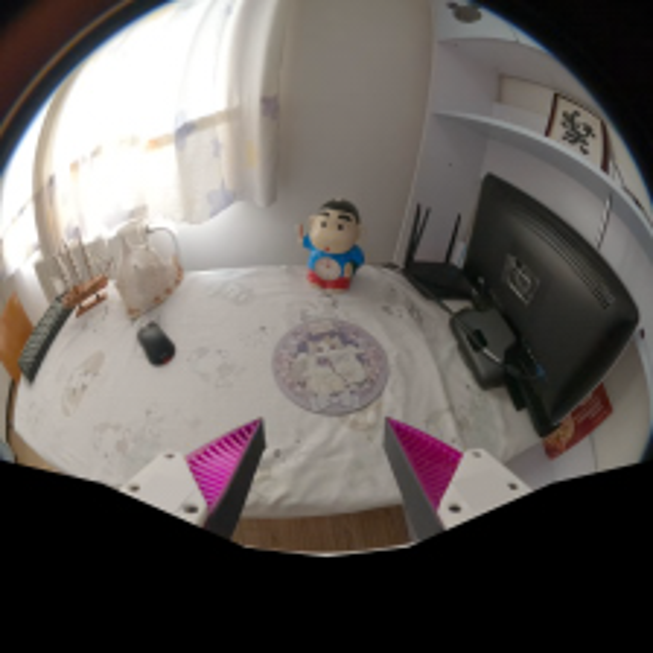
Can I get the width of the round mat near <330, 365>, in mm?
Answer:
About 222mm
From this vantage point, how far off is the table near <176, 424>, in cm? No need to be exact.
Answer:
About 36cm
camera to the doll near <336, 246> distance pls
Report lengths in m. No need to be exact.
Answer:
About 0.53m
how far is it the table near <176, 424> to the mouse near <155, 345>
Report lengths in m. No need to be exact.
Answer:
About 0.18m
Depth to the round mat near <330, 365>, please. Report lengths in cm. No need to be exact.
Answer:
About 49cm
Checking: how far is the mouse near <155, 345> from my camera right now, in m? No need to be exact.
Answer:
About 0.44m
